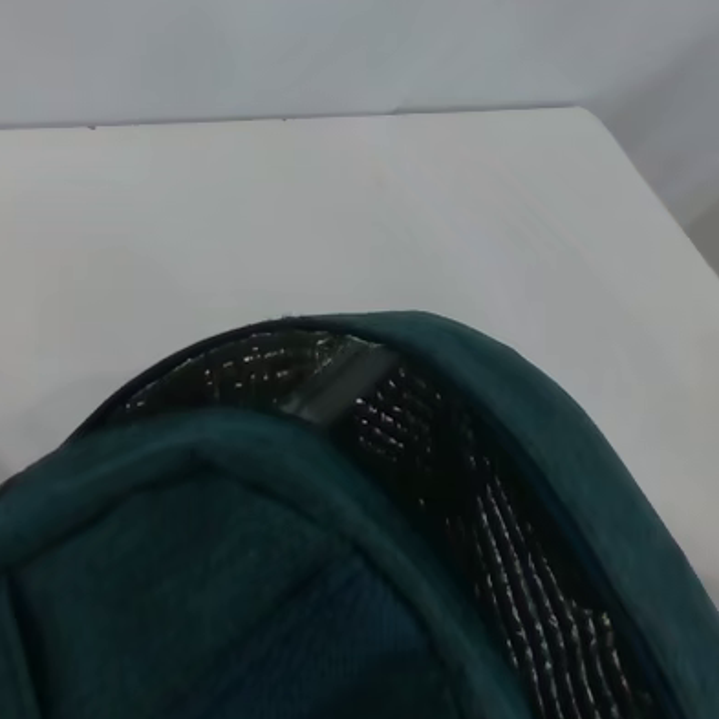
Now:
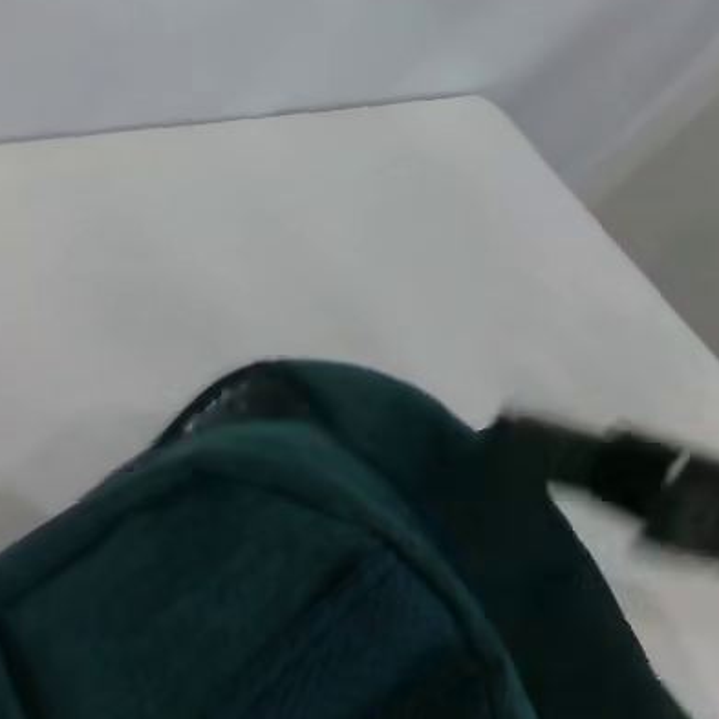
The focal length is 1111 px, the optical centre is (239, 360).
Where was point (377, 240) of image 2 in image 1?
[470, 244]
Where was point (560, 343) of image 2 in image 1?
[646, 359]
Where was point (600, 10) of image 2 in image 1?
[711, 28]
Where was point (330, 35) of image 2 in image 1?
[440, 38]
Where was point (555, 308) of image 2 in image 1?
[642, 324]
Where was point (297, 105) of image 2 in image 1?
[400, 105]
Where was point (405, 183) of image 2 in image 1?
[500, 190]
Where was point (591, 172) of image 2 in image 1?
[684, 192]
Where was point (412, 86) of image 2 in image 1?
[514, 94]
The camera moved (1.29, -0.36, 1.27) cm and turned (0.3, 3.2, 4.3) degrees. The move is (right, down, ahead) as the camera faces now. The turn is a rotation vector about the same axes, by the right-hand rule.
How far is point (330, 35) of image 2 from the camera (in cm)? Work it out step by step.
Same point in image 1: (440, 38)
Lens distortion: small
Corrected for the turn = (440, 38) rotated by (-0.3, -3.2, -4.3) degrees = (352, 35)
Disparity in x = 352 - 330 = 22 px
Pixels from centre = 352 - 239 = 113 px
Depth = (focal length × move right - pixels from centre × move ahead) / disparity = (1111 × 1.29 - 113 × 1.27) / 22 = (1433.19 - 143.51) / 22 = 1289.68 / 22 = 58.6 cm
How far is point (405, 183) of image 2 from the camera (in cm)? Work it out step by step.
Same point in image 1: (500, 190)
Lens distortion: small
Corrected for the turn = (500, 190) rotated by (-0.3, -3.2, -4.3) degrees = (422, 181)
Disparity in x = 422 - 405 = 17 px
Pixels from centre = 422 - 239 = 183 px
Depth = (focal length × move right - pixels from centre × move ahead) / disparity = (1111 × 1.29 - 183 × 1.27) / 17 = (1433.19 - 232.41) / 17 = 1200.78 / 17 = 70.6 cm
